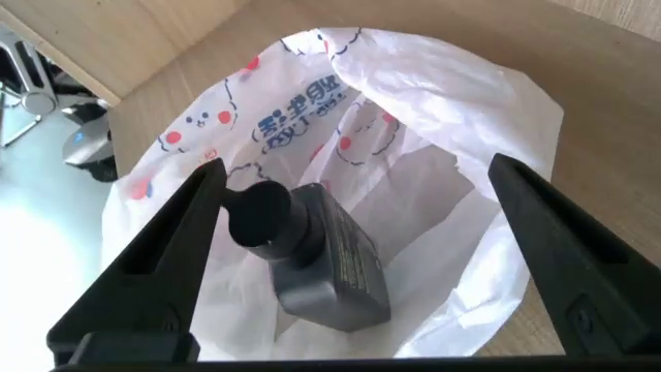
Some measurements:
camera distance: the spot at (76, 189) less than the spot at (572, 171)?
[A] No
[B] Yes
[A] No
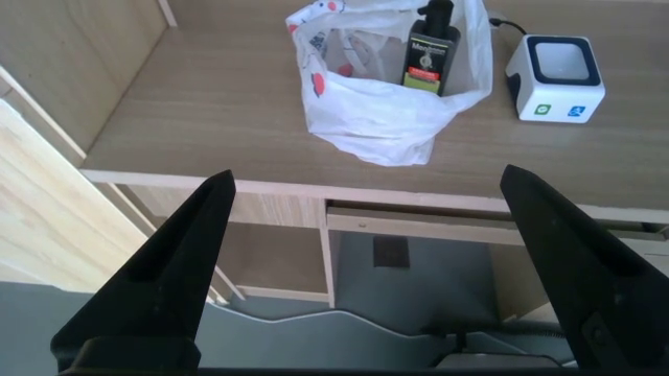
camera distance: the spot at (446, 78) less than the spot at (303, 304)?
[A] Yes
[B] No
[A] Yes
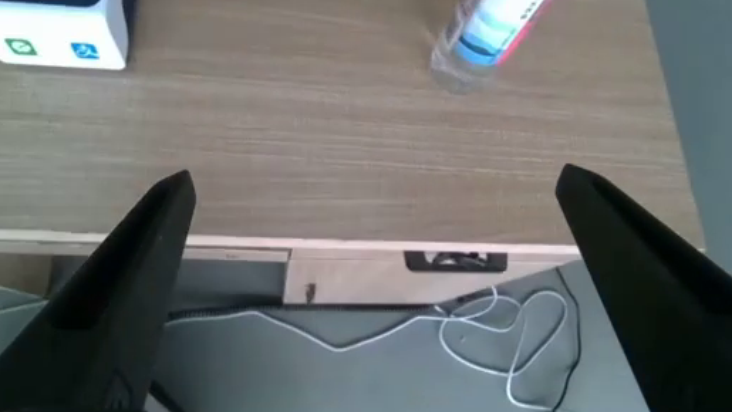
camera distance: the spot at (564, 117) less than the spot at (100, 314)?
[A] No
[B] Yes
[A] No
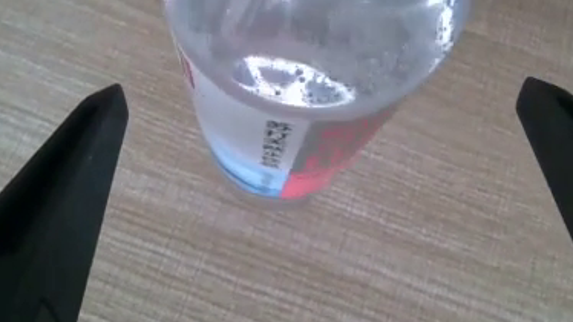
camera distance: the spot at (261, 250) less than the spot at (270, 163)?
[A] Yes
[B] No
[B] No
